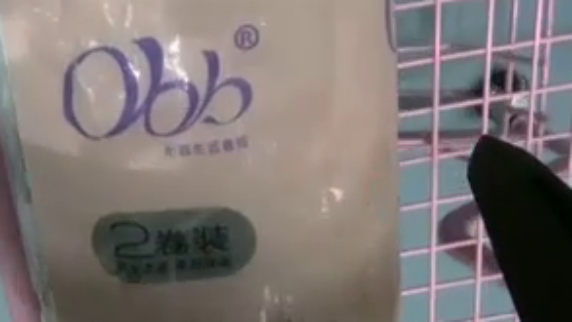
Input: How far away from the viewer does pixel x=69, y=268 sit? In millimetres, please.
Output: 104 mm.
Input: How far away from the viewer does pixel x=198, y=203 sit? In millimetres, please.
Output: 98 mm.
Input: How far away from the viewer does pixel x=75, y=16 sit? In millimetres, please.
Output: 90 mm.
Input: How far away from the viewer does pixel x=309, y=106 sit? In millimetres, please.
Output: 100 mm.
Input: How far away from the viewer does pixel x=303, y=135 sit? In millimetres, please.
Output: 101 mm.
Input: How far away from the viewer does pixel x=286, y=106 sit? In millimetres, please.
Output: 98 mm.
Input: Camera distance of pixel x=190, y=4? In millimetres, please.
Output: 90 mm.
